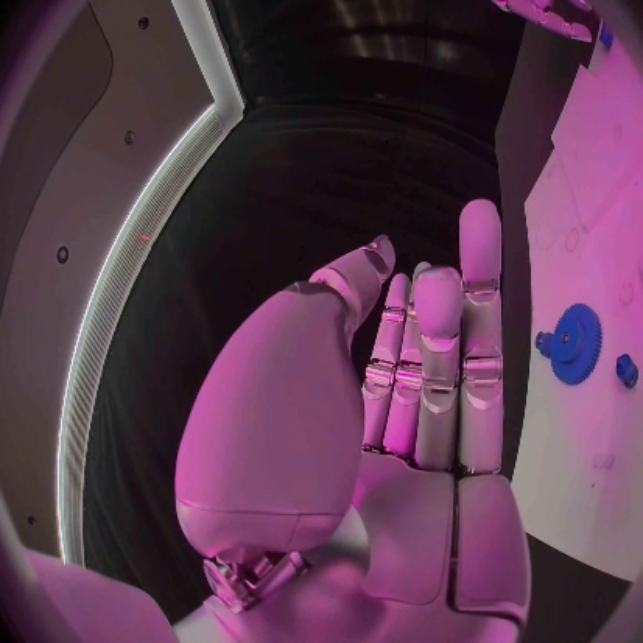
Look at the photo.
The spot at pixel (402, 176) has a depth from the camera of 25.3 inches.
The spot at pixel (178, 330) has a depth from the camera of 30.4 inches.
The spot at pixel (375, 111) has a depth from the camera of 31.6 inches.
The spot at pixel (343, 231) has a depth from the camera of 25.3 inches.
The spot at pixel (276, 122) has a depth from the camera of 39.6 inches.
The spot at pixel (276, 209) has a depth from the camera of 30.3 inches.
